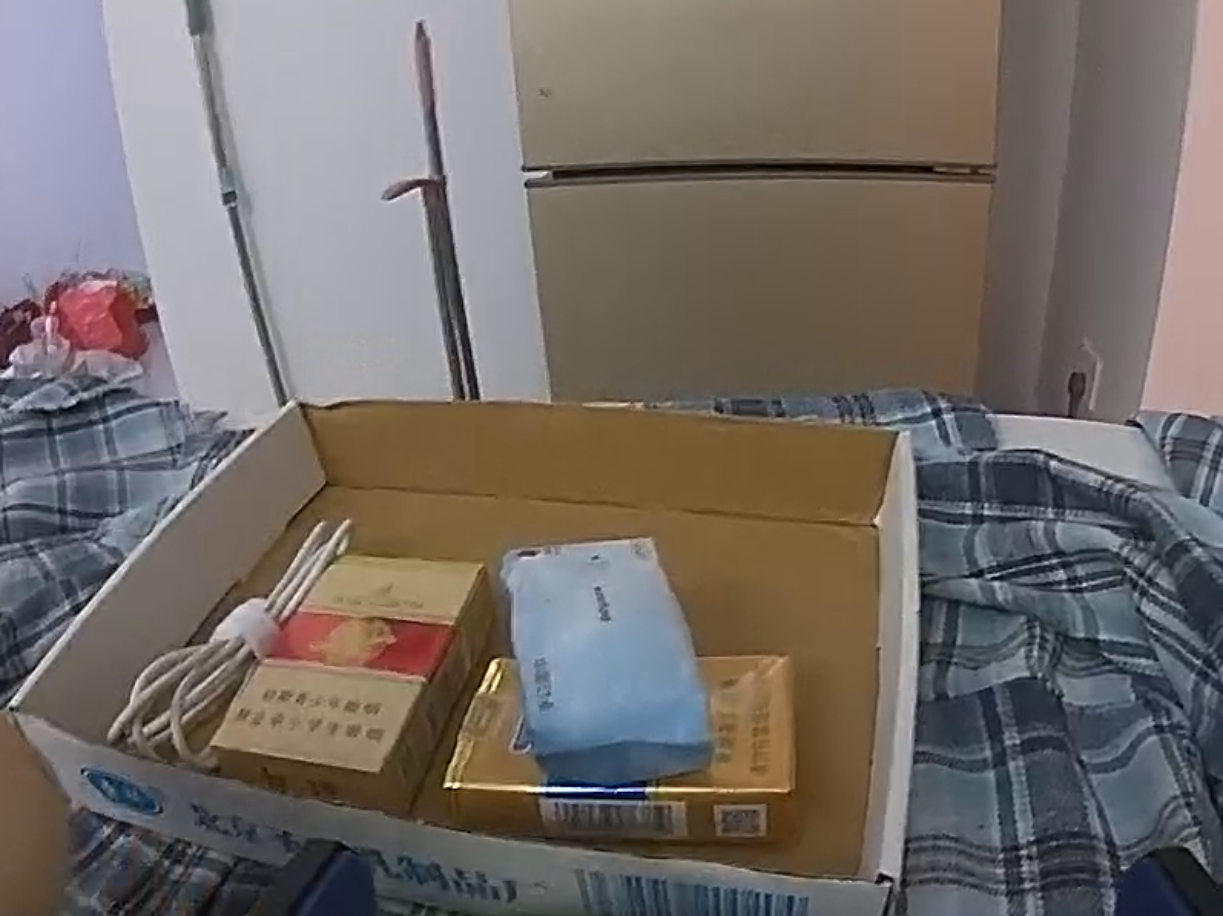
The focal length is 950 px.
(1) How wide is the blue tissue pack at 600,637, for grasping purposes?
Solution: Close to 4.0 centimeters.
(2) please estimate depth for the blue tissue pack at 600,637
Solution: Its depth is about 21.6 centimeters.
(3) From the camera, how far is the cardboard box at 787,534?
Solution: About 33.3 centimeters from the camera.
